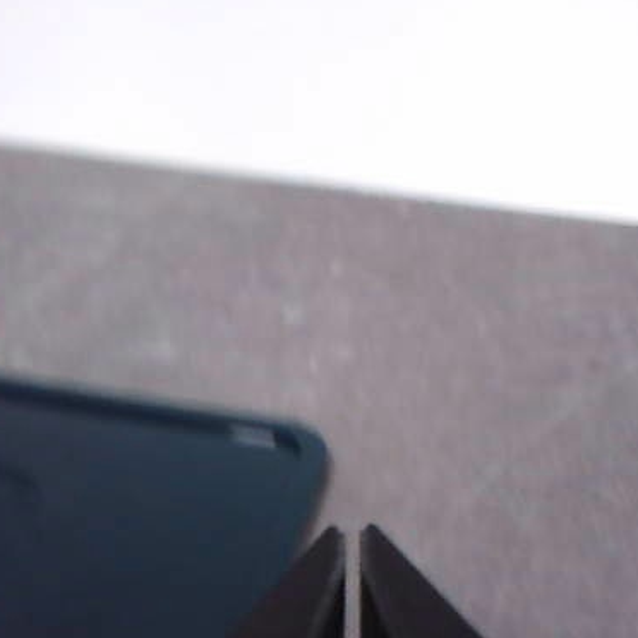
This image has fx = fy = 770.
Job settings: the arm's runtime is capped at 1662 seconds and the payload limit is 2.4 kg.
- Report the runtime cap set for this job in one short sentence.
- The arm's runtime is capped at 1662 seconds.
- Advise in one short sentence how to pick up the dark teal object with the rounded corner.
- Grip it gently by its raised rim and keep it level as you lift.
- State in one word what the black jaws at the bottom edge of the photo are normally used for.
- Gripping
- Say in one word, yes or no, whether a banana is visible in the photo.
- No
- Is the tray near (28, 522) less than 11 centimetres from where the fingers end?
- No
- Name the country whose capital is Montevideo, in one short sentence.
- Montevideo is the capital of Uruguay.
